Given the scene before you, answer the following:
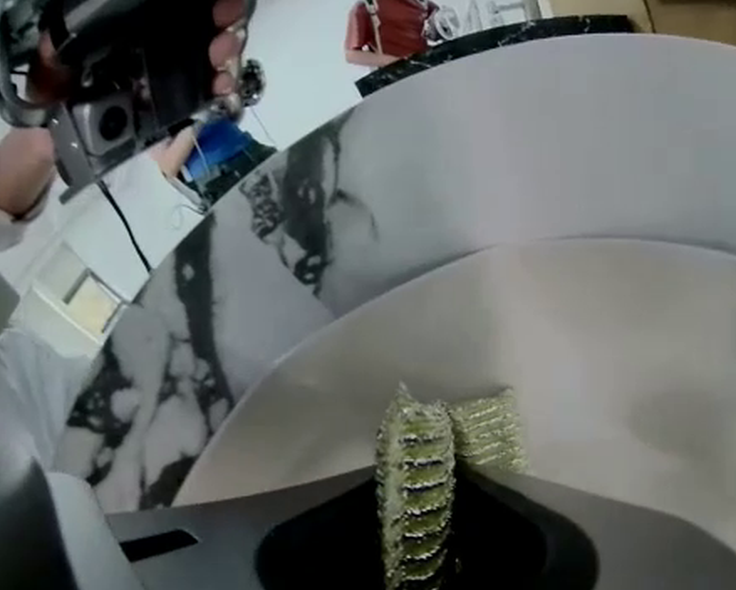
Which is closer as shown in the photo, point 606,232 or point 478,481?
point 478,481

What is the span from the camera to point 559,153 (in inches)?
3.09

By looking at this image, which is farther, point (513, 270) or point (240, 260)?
point (240, 260)

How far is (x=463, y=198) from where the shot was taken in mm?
106

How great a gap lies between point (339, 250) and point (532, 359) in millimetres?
119

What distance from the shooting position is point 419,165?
0.101m

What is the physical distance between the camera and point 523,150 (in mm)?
83

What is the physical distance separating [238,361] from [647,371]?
0.209m

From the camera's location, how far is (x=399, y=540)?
2.41 inches

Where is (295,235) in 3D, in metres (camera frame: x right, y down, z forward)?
(-0.040, -0.033, 0.143)

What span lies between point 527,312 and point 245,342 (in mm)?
143

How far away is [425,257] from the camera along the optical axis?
0.439 feet

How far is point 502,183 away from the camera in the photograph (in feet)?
0.314

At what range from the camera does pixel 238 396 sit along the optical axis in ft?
0.382

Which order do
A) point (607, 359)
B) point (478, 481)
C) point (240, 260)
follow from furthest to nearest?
point (240, 260) → point (607, 359) → point (478, 481)

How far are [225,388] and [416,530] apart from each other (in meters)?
0.102

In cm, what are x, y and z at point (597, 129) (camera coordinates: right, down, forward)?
(8.1, -6.8, 6.6)
